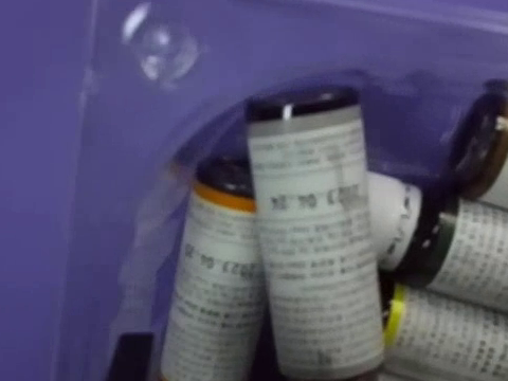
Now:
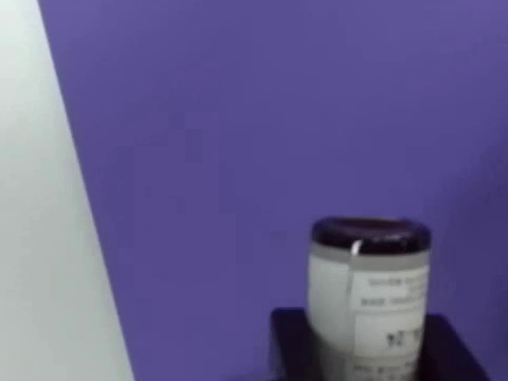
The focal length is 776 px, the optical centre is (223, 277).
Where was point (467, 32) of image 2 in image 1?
out of view
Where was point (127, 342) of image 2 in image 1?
out of view
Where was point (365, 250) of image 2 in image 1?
moved
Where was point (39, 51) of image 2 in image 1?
out of view
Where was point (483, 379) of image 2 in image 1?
on the gripper
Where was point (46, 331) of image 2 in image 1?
out of view
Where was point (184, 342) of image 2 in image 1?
out of view
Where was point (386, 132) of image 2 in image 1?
out of view
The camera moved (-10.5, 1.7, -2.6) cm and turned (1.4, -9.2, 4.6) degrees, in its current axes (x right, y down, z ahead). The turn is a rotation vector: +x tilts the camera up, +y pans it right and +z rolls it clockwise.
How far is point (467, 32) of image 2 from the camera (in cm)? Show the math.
In image 1: out of view, so can't triangulate
Depth ≈ 22.1 cm
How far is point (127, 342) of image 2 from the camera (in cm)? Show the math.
In image 1: out of view, so can't triangulate
Depth ≈ 28.2 cm
